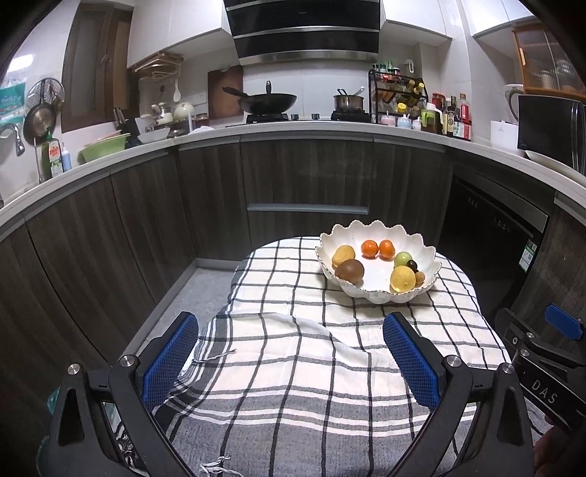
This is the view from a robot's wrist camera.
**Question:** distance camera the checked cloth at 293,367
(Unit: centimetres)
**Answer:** 31.4 centimeters

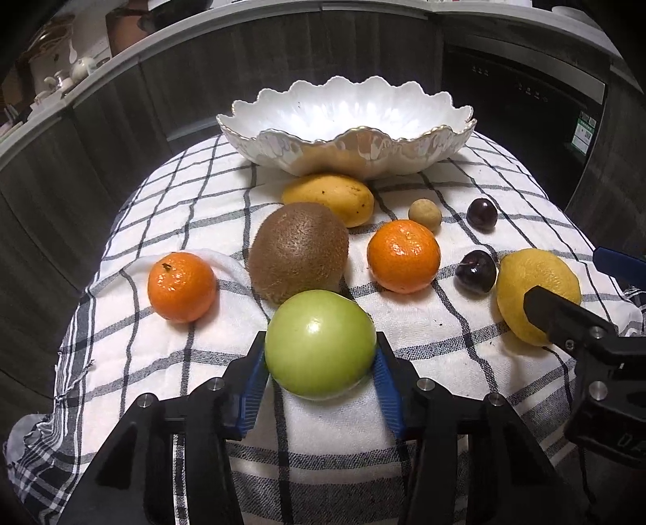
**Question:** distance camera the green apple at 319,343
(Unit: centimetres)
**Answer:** 8.8 centimeters

